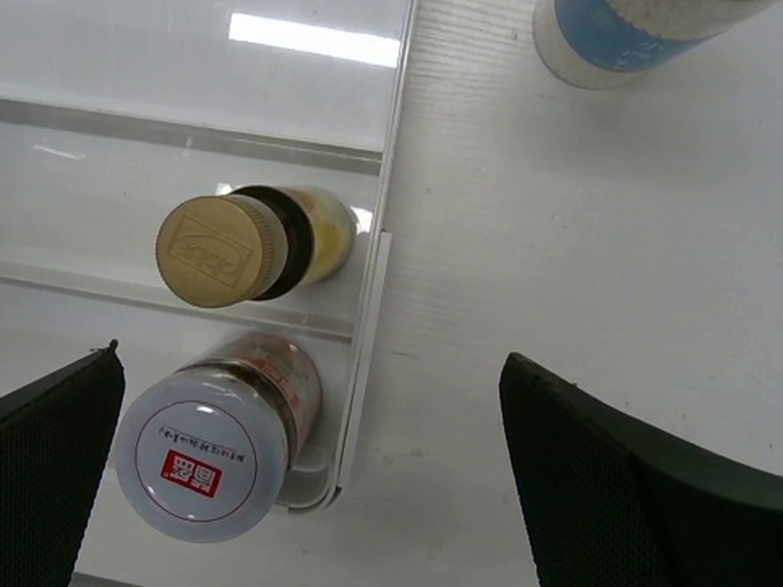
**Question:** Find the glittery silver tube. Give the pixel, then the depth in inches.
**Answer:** I'd need a view that shows the glittery silver tube, and this one doesn't.

